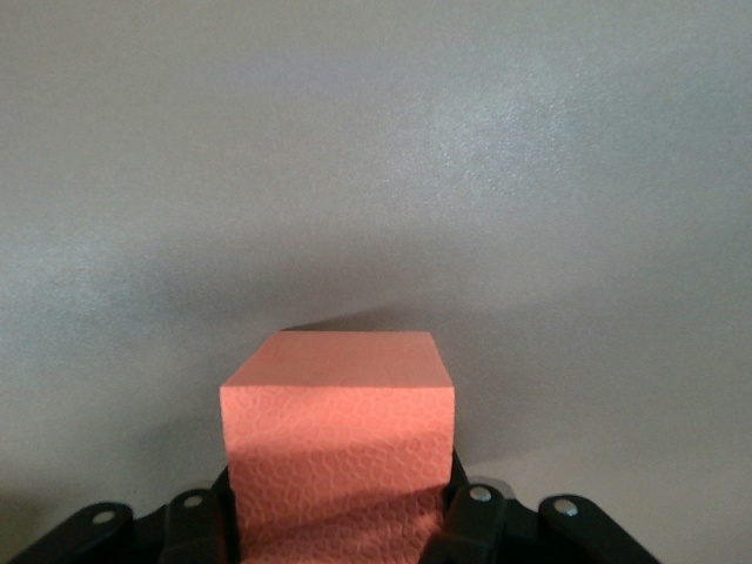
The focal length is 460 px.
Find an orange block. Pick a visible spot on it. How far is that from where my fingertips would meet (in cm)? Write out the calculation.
Where the fingertips would meet: pixel (348, 449), depth ~ 16.4 cm
Orange block: pixel (337, 420), depth ~ 11.1 cm
Ahead = object depth - fingertip depth = 11.1 - 16.4 = -5.3 cm
Right of the fingertips ~ 0.1 cm
Down from the fingertips ~ -2.6 cm
Straight-line distance = sqrt(ahead**2 + right**2 + down**2) = sqrt((-5.3)**2 + 0.1**2 + (-2.6)**2) = 5.9 cm
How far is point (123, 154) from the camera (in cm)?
16.1
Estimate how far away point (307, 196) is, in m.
0.16
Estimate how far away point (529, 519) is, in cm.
11.0
